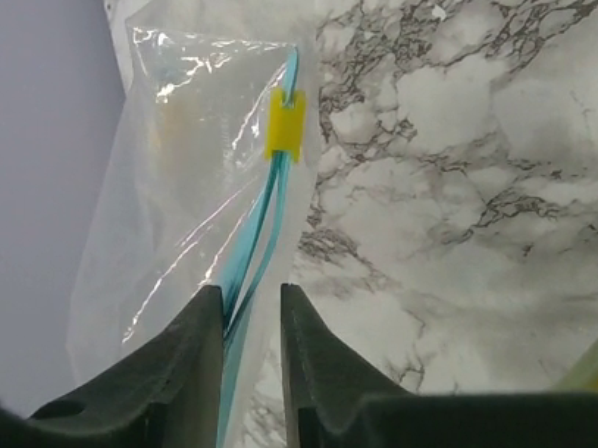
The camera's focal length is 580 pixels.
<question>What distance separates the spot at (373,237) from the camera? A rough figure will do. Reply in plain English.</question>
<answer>About 33 cm.</answer>
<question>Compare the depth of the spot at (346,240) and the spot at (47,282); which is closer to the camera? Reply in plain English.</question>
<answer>That's the spot at (346,240).</answer>
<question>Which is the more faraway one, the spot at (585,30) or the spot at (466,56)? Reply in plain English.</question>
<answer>The spot at (466,56) is deeper.</answer>
